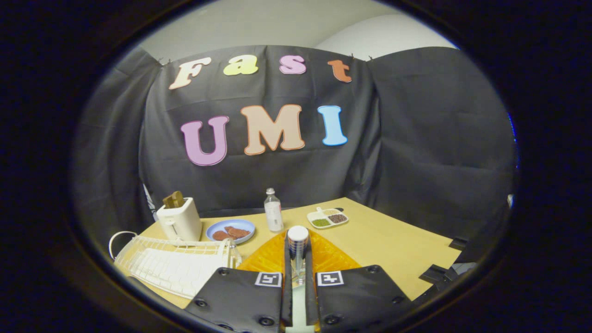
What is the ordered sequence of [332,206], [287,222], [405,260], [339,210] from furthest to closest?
1. [332,206]
2. [339,210]
3. [287,222]
4. [405,260]

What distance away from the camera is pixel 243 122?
75.9 centimetres

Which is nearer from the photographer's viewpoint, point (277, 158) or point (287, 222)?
point (287, 222)

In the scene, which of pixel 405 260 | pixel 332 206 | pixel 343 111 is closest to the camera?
pixel 405 260

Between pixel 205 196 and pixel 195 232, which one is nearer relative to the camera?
pixel 195 232

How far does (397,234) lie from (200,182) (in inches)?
38.75

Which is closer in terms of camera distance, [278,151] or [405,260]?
[405,260]

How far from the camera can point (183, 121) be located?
2.113 ft

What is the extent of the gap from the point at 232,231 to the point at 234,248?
0.198 metres

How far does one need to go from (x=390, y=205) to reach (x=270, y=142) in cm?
95.4

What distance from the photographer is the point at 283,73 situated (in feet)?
2.540

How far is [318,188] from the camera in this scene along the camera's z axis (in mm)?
906

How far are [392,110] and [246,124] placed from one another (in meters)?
0.970

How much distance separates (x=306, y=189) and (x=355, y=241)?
1.688ft

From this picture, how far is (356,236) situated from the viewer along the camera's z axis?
45.7cm

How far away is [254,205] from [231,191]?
164 millimetres

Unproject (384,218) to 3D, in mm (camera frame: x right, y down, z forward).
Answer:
(359, 221, 539)

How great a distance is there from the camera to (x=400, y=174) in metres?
0.852

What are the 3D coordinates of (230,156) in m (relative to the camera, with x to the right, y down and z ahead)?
(-0.377, -0.102, 0.767)

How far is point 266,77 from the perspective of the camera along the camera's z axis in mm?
749

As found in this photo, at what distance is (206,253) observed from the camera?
0.348 metres

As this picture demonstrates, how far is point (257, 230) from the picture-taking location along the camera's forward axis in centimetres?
55.6

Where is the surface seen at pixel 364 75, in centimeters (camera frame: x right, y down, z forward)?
(52.1, -89.8, 88.3)
